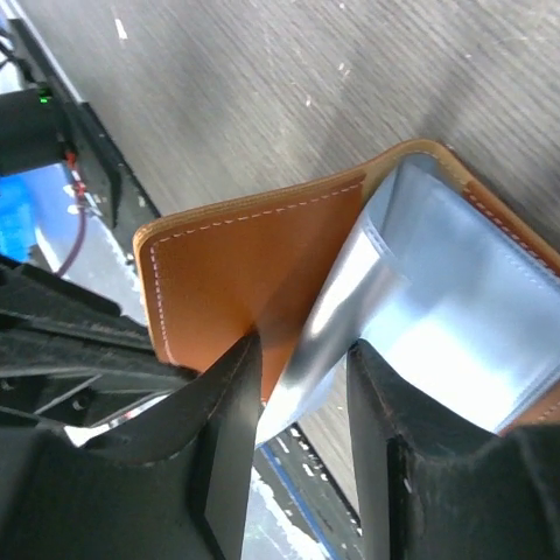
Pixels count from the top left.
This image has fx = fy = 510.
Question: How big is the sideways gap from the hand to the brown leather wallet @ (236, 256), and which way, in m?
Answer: 0.015 m left.

